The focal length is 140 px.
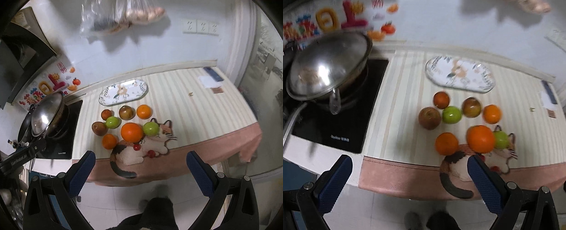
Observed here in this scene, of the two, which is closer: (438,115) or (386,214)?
(438,115)

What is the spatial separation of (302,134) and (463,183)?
20.93 inches

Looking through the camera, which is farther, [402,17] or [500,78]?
[500,78]

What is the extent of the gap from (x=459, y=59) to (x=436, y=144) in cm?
37.0

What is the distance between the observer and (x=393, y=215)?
85.6 centimetres

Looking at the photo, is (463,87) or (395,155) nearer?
(395,155)

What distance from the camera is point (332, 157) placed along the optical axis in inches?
12.73

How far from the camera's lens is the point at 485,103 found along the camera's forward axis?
458 mm

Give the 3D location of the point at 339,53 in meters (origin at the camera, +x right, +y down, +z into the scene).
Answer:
(-0.232, -0.173, 0.306)

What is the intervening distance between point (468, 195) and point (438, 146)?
0.16 meters

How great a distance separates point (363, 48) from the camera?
1.102 feet

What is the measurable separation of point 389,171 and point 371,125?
14.3cm

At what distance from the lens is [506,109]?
1.485 feet

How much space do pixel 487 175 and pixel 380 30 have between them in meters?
0.61

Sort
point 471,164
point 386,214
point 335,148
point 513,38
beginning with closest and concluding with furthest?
point 471,164 < point 335,148 < point 513,38 < point 386,214

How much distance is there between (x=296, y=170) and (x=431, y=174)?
1.05 meters

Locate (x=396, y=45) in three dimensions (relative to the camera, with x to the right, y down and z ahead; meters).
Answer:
(-0.116, -0.304, 0.549)

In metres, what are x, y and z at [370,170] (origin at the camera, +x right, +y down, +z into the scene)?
(-0.134, 0.144, 0.322)

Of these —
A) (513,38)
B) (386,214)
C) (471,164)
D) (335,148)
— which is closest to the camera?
(471,164)

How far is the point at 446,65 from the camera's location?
20.61 inches

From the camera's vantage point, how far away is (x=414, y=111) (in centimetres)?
41.8

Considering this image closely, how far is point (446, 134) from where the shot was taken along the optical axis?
34.5 centimetres

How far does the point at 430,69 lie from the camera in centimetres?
49.8
